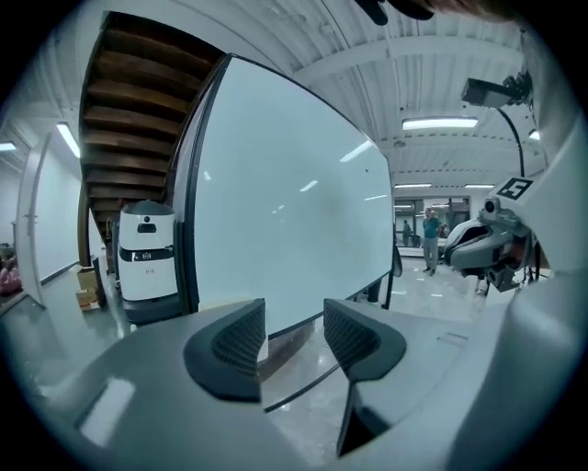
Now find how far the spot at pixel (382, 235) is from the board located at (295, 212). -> 0.688m
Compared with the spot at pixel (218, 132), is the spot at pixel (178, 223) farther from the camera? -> no
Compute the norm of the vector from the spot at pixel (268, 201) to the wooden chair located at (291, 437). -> wooden chair not visible
